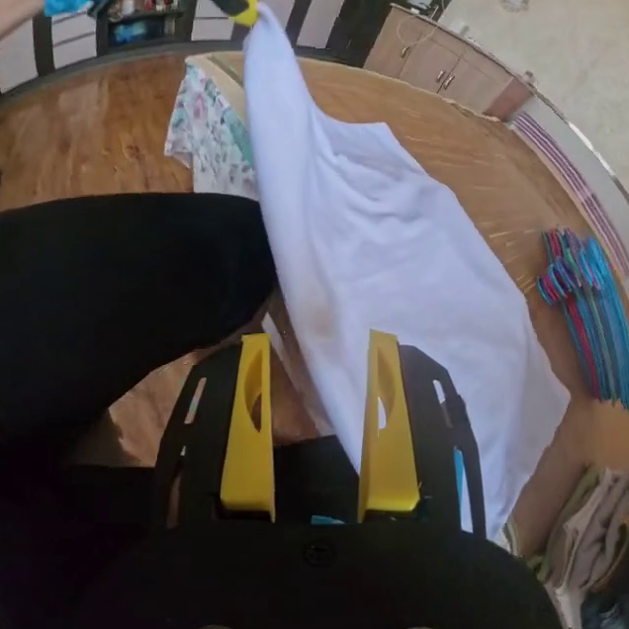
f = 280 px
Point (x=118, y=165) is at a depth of 98.4 cm.
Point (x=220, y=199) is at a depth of 27.3 cm.
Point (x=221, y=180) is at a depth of 53.7 cm.
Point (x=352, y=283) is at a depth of 27.1 cm.
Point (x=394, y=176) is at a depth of 38.7 cm.
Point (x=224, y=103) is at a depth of 43.3 cm.
